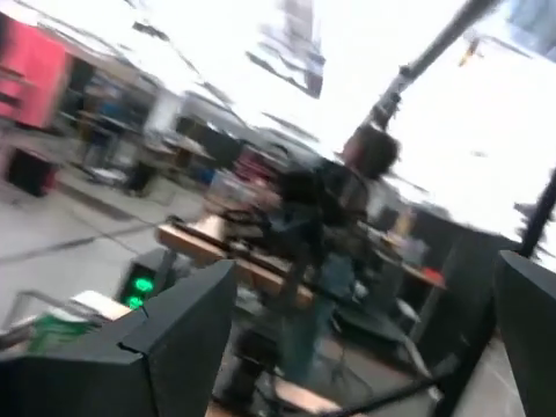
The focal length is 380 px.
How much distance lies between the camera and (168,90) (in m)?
5.206

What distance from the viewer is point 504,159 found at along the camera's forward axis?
383.0cm

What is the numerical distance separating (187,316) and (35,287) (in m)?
2.839

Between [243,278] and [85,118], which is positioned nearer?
[243,278]

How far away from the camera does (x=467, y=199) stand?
4174 millimetres

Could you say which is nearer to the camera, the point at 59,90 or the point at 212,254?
the point at 212,254

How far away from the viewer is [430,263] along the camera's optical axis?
3928 millimetres

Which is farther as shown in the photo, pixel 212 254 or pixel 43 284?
pixel 43 284

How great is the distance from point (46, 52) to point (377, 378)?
5.262 m

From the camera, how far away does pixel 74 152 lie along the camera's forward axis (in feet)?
16.946

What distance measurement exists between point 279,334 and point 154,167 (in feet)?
16.182

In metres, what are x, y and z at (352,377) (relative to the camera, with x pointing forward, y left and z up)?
(2.780, -0.568, -1.274)

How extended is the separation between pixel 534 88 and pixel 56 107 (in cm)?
554.3

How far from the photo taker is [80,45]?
502.2 cm

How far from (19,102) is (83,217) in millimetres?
2105

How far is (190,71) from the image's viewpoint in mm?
5222

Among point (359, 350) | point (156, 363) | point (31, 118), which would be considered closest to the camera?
point (156, 363)

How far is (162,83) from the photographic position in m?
5.198

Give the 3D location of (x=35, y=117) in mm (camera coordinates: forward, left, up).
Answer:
(4996, 3064, 1154)

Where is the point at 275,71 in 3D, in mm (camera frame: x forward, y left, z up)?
(5206, 28, 1894)

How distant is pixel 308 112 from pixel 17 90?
144.43 inches

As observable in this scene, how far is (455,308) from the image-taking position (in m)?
3.488

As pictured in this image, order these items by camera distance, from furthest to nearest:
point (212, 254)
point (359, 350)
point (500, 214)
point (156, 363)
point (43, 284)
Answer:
1. point (500, 214)
2. point (359, 350)
3. point (43, 284)
4. point (212, 254)
5. point (156, 363)
